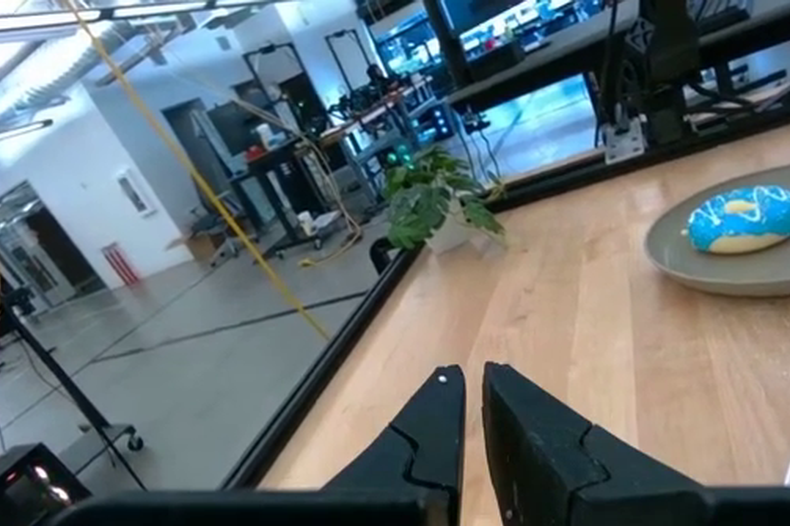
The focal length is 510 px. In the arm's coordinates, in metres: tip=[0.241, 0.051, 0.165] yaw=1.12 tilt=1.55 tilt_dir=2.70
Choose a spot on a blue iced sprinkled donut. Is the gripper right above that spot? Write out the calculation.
Blue iced sprinkled donut: pixel (746, 219)
Where the gripper would land: below the image
Error right in the image ≈ 0.209 m
Error up in the image ≈ 0.291 m
Image right, in the arm's axes = (cos(yaw), sin(yaw)) = (cos(1.12), sin(1.12)) = (0.436, 0.900)
Image up, in the arm's axes = (-sin(yaw), cos(yaw)) = (-0.900, 0.436)
Move = error right × image right + error up × image up = 0.209 × (0.436, 0.900) + 0.291 × (-0.900, 0.436) = (-0.171, 0.315) m
Goal = tip + move = (0.241, 0.051) + (-0.171, 0.315) = (0.070, 0.366) m
Distance to move = √((-0.171)² + 0.315²) = 0.358 m
Lined up (within 0.02 m)? 0.358 ≥ 0.02, so no
